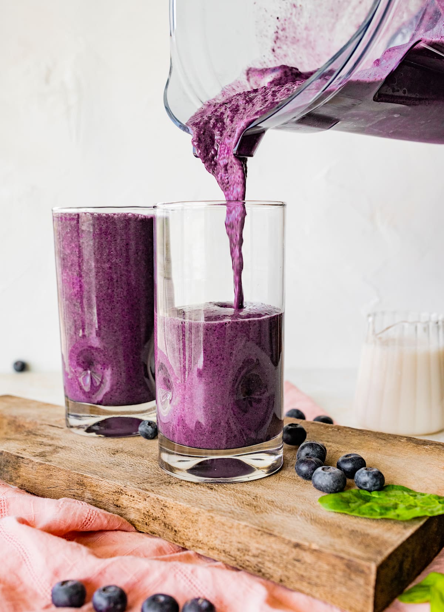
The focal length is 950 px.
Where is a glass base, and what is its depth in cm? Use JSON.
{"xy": [220, 461], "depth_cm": 49.3}
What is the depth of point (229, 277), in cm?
48.7
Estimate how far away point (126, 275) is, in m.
0.57
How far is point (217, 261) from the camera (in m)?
0.48
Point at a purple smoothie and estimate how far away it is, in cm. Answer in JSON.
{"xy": [105, 305], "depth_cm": 56.7}
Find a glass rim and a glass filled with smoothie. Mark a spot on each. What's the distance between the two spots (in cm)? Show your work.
Glass rim: at (216, 203), depth: about 47.5 cm
Glass filled with smoothie: at (220, 340), depth: about 48.4 cm
Offset across the image: about 6.9 cm
Depth offset = 48.4 - 47.5 = 0.9 cm
Straight-line distance = sqrt(offset across the image^2 + depth offset^2) = sqrt(6.9^2 + 0.9^2) = 7.0 cm
